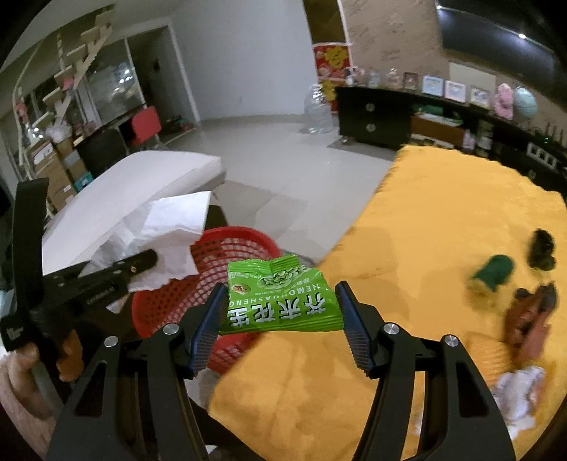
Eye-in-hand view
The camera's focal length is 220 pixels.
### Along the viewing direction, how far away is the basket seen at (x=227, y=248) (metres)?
0.339

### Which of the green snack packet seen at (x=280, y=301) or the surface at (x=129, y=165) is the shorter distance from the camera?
green snack packet seen at (x=280, y=301)

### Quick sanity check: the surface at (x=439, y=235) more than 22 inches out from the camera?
no

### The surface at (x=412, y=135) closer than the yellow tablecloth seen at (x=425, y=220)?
no

